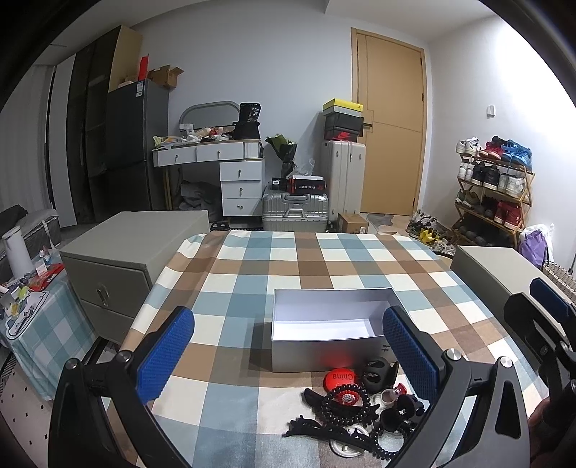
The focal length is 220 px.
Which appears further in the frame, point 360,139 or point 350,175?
point 360,139

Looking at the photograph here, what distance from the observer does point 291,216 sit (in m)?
1.567

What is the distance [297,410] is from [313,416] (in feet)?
0.062

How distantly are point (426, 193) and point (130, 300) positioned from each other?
2.727 metres

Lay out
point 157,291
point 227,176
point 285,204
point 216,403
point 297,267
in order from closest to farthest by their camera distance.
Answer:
1. point 216,403
2. point 157,291
3. point 297,267
4. point 285,204
5. point 227,176

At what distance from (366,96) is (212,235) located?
2.130m

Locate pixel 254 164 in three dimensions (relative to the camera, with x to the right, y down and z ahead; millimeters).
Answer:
(-264, -636, 1638)

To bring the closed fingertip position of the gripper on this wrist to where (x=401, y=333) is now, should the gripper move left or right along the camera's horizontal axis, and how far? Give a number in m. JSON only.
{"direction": "right", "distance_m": 0.051}

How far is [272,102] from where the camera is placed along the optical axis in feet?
5.862

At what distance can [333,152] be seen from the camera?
156.2 centimetres

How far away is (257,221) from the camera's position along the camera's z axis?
1865 millimetres

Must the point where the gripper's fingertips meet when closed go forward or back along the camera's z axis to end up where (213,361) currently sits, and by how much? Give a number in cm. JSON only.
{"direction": "forward", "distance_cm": 12.3}

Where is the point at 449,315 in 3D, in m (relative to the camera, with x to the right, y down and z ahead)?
(0.307, 0.133, 0.325)

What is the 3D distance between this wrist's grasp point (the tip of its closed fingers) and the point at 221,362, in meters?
0.192

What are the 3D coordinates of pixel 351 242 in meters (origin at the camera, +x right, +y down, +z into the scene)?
(0.176, -0.009, 0.606)

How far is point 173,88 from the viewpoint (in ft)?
5.336

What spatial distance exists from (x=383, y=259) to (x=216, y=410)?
49.0 cm

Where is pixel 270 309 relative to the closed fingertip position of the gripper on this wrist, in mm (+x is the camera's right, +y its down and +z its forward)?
(-29, 70, 229)

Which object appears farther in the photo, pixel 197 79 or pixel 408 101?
pixel 408 101

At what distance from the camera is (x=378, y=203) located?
227.9cm

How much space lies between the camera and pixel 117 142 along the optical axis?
1401 mm

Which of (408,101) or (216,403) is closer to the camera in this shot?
(216,403)

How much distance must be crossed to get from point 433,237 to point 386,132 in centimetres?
120.0

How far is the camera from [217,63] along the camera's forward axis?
5.104 ft

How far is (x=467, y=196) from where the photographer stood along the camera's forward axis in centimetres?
125.2

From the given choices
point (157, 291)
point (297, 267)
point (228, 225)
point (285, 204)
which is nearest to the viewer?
point (157, 291)

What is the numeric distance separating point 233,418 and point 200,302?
8.70 inches
